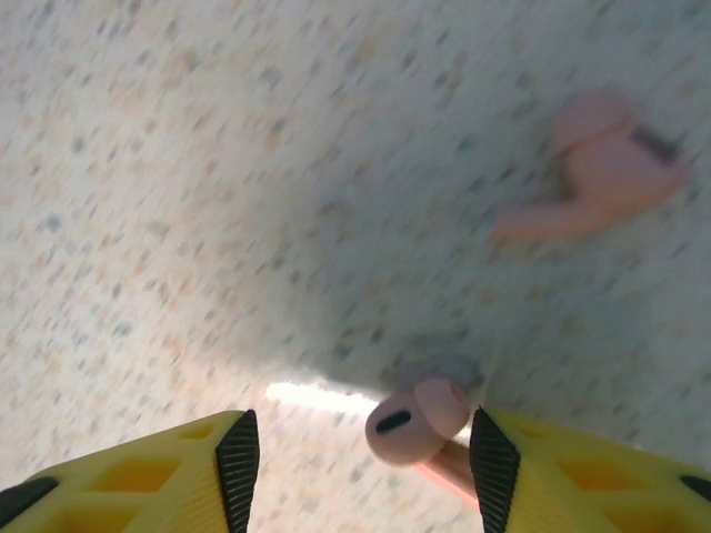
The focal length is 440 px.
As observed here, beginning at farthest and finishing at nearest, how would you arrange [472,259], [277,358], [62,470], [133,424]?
1. [133,424]
2. [277,358]
3. [472,259]
4. [62,470]

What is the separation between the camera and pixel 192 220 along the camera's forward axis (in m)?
0.112

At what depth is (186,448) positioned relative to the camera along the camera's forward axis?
7.3 cm

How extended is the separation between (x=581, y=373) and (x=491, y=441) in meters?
0.024

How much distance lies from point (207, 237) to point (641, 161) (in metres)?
0.094

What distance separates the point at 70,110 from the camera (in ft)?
0.389

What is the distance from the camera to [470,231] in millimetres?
89

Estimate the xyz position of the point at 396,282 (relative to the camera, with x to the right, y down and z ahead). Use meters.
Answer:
(0.009, 0.003, 0.097)

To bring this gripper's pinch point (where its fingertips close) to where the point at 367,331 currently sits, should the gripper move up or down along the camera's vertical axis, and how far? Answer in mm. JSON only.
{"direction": "up", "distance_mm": 20}

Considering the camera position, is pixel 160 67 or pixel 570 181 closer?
pixel 570 181

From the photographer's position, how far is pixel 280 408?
115mm

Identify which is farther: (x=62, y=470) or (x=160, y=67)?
(x=160, y=67)

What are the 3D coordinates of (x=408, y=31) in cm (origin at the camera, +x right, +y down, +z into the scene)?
(1.0, -4.7, 8.5)

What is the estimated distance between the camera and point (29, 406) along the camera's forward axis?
153 mm

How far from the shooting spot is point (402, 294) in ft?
0.318

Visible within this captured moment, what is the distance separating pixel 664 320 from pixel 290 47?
93 mm

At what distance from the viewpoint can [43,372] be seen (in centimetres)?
14.6

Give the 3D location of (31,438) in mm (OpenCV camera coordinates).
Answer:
(-118, 61, 156)

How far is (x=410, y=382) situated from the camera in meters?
0.101

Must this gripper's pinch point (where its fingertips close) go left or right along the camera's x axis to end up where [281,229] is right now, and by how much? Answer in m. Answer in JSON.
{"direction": "left", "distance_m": 0.019}

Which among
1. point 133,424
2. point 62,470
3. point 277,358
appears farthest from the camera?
point 133,424

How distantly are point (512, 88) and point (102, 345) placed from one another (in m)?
0.133

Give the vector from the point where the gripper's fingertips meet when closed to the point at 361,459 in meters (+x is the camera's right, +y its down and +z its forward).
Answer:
(0.000, 0.013, 0.017)

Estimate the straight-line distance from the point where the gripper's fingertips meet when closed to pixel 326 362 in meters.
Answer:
0.021

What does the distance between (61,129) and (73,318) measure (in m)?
0.057

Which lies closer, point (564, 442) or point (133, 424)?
point (564, 442)

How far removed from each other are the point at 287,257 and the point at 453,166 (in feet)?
0.144
